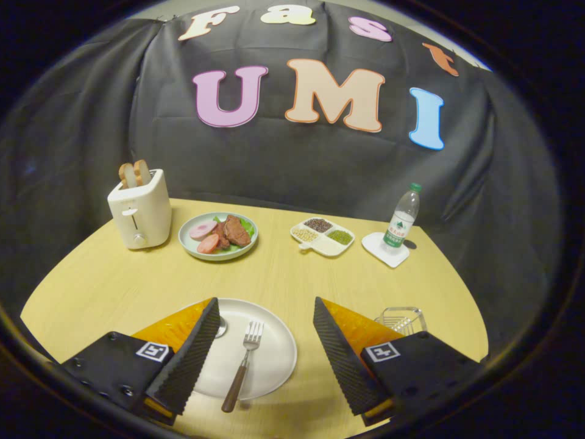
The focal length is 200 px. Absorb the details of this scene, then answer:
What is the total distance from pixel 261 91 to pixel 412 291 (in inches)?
32.40

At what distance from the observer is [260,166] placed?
0.709m

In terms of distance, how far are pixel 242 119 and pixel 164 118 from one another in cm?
34.5

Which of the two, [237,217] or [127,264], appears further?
[237,217]

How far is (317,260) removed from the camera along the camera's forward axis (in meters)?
0.477

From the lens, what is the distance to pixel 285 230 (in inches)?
22.86

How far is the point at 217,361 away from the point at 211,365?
0.014m

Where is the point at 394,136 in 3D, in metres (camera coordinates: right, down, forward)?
(0.380, -0.348, 0.603)

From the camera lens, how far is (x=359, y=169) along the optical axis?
689 mm

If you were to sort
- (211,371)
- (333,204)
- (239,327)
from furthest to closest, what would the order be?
(333,204)
(239,327)
(211,371)

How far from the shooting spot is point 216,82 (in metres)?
0.521

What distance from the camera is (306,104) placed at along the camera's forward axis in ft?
1.885

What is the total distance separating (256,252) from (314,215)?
0.291 meters

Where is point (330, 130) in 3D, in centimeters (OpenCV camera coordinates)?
(13.8, -35.4, 62.1)

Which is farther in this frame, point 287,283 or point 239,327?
point 287,283

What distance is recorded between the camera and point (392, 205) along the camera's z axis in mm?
746

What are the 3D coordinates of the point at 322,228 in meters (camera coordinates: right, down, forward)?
(0.088, 0.029, 0.588)

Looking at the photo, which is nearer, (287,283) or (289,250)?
(287,283)

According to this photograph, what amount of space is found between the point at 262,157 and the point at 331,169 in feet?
0.833

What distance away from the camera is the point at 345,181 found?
718 millimetres

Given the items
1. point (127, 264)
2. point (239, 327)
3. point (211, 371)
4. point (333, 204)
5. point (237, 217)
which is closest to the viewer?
point (211, 371)

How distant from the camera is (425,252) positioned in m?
0.548

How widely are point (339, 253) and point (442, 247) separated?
0.596m
